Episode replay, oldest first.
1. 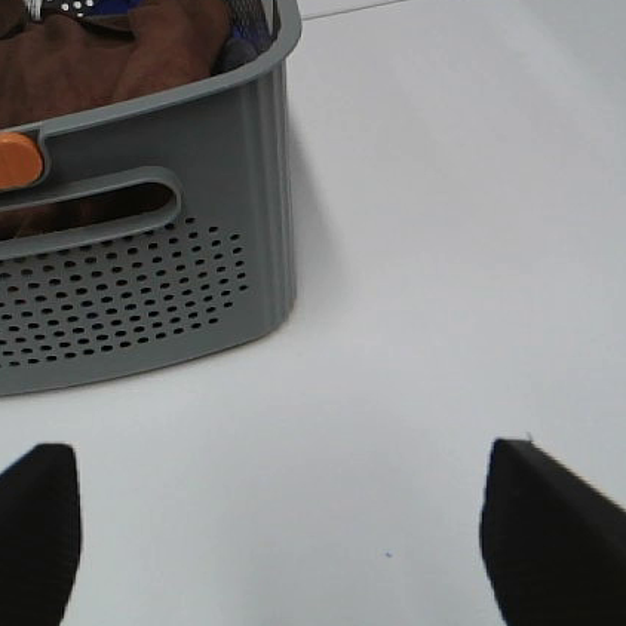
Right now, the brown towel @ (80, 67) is four hundred three millimetres from the gripper tips.
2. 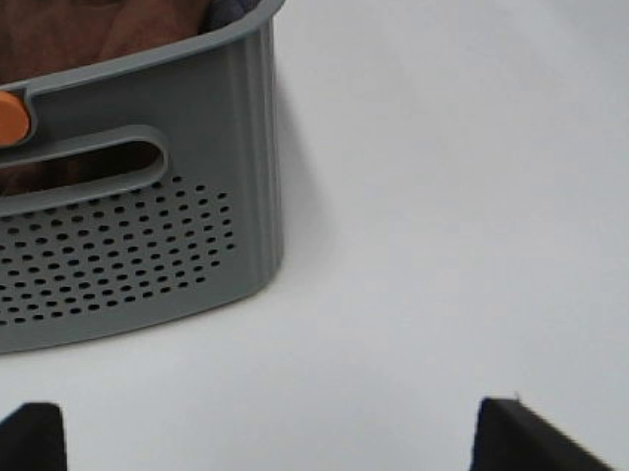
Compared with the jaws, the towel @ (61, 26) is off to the left.
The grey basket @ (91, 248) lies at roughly three hundred seventy-eight millimetres from the camera.
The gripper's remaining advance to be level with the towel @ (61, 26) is three hundred eighty-two millimetres.
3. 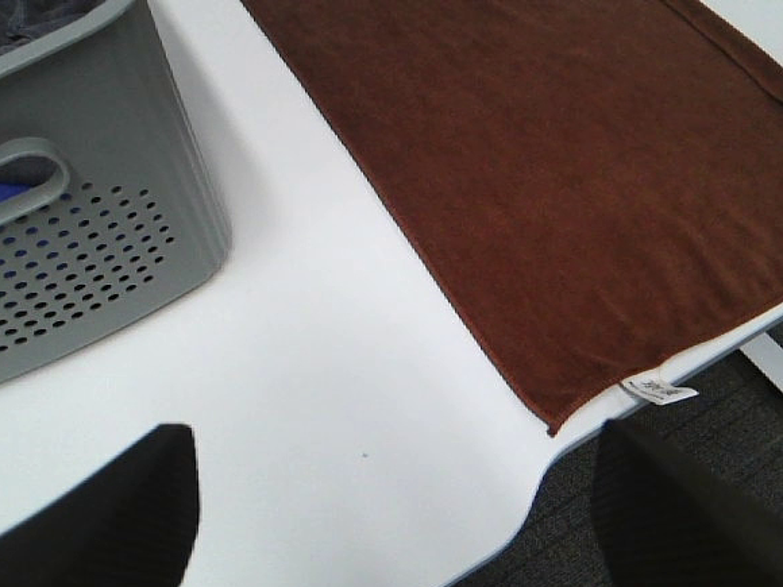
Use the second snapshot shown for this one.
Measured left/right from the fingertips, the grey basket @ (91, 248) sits eighty-seven millimetres left.
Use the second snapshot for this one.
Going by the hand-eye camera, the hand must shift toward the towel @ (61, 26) up.
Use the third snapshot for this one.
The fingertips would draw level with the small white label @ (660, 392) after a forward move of two hundred twenty-seven millimetres.
